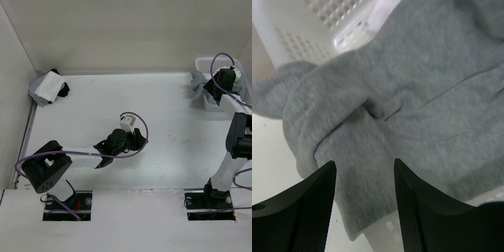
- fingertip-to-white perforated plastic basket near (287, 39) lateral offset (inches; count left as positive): 3.3
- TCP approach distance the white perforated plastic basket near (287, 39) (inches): 5.9
